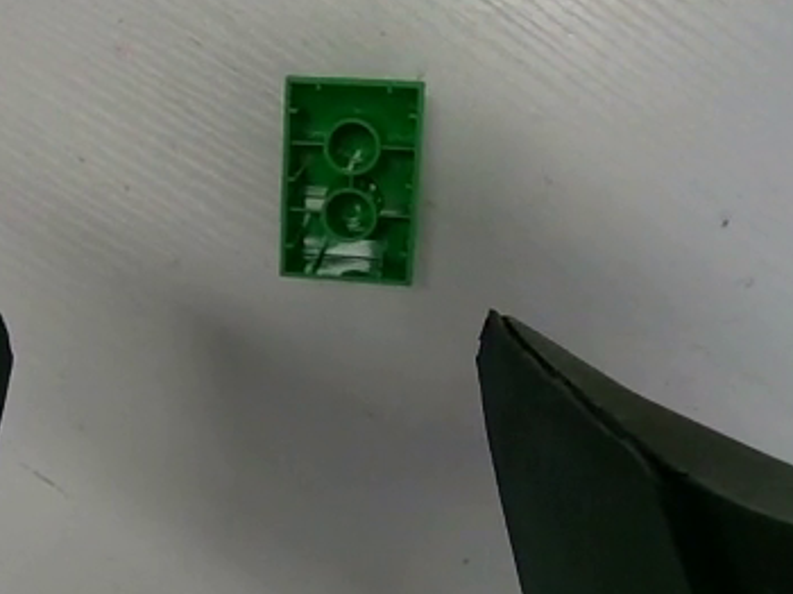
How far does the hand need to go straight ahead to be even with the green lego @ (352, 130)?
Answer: 7.0 centimeters
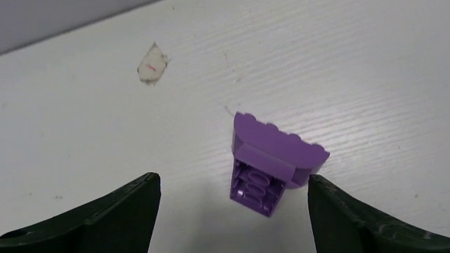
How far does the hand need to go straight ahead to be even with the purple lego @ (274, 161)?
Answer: 2.1 centimeters
